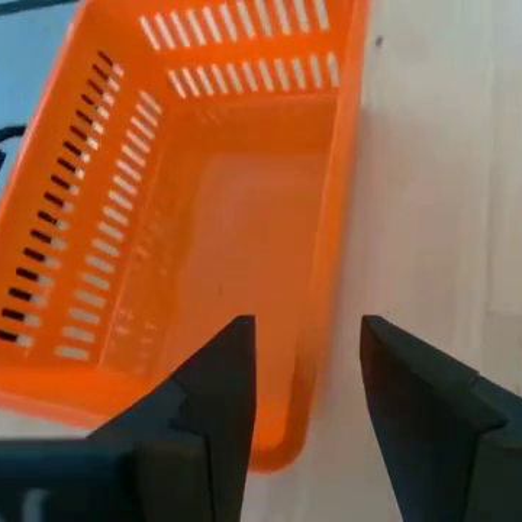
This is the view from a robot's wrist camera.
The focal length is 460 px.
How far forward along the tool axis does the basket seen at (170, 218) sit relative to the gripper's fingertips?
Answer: 0.098 meters
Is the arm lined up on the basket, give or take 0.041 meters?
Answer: no
